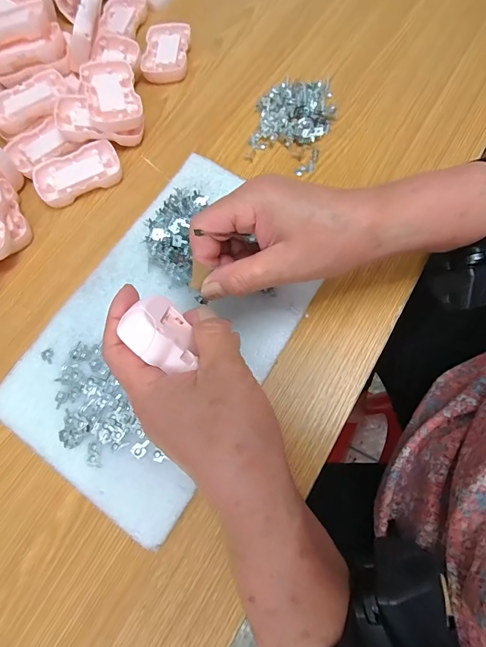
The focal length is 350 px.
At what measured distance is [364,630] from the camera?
0.568ft

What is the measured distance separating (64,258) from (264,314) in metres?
0.209

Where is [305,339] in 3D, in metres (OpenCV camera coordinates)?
(0.053, 0.013, 0.293)

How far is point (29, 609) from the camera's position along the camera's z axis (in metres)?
0.242

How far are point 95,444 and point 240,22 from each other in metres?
0.553

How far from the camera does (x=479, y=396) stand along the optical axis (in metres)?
0.308

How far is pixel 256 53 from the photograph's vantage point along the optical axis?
0.449 meters

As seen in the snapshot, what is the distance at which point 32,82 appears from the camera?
1.307 feet

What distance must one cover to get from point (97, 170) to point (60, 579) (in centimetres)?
36.6

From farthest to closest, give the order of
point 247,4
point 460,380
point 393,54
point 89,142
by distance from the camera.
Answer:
1. point 247,4
2. point 393,54
3. point 89,142
4. point 460,380

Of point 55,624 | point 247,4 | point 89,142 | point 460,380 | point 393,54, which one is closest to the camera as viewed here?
point 55,624

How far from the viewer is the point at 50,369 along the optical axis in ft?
0.964

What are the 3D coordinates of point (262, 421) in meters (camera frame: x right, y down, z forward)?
(0.010, 0.050, 0.178)

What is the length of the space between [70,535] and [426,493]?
28.2cm

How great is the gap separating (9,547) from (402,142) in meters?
0.507

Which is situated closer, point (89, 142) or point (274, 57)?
point (89, 142)

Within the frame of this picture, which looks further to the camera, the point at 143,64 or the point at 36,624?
the point at 143,64

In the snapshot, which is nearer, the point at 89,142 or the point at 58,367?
the point at 58,367

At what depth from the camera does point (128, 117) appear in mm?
366

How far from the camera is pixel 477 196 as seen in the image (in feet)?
0.709

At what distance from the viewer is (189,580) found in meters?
0.243

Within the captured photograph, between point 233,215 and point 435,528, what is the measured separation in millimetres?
287

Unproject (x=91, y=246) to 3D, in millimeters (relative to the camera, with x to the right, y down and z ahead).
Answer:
(-151, -77, 345)
